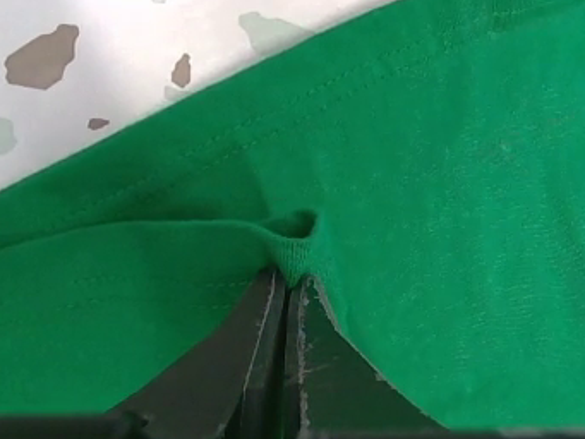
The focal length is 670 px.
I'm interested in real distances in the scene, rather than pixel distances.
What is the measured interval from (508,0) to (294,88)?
0.231ft

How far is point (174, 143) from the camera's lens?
0.18 m

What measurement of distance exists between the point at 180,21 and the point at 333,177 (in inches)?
2.36

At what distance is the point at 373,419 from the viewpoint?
0.07 m

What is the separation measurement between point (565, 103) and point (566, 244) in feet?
0.15

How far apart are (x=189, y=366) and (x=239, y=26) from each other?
0.11 m

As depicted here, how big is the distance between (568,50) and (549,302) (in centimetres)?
8.4

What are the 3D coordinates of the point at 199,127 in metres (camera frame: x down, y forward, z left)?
(-0.025, 0.179, 0.025)

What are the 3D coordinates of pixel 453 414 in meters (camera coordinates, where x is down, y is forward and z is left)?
(0.065, 0.224, -0.054)

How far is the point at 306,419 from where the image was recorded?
0.245 feet

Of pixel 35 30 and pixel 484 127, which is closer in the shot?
pixel 35 30

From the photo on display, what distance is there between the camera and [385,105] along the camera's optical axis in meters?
0.19

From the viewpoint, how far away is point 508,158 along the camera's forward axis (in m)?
0.21

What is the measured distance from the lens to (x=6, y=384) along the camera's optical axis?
0.582 ft

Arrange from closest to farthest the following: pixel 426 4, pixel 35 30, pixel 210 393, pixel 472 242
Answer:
pixel 210 393, pixel 35 30, pixel 426 4, pixel 472 242

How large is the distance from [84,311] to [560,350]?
0.16 metres

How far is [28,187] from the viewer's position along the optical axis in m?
0.17

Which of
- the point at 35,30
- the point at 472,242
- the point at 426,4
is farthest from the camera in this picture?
the point at 472,242

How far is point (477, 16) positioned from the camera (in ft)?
0.62

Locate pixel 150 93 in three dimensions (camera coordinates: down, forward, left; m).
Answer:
(-0.033, 0.175, 0.037)

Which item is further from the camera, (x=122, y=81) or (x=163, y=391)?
(x=122, y=81)

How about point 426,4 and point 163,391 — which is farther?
point 426,4

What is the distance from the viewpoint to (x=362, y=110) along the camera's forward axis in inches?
7.48
